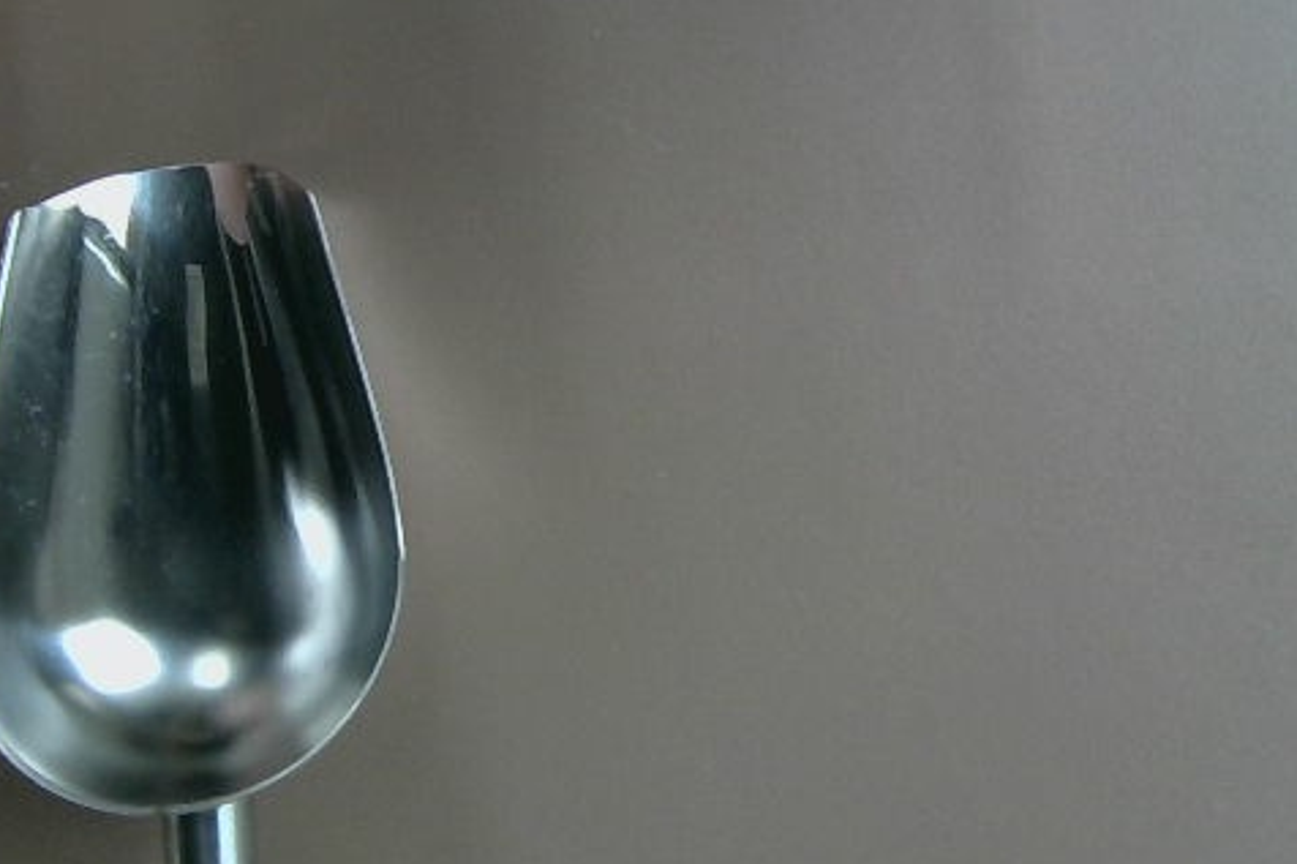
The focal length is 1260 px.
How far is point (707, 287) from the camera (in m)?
0.33
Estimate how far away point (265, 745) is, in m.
0.28
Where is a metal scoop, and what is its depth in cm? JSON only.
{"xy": [175, 590], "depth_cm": 29.3}
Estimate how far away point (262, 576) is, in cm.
29.5
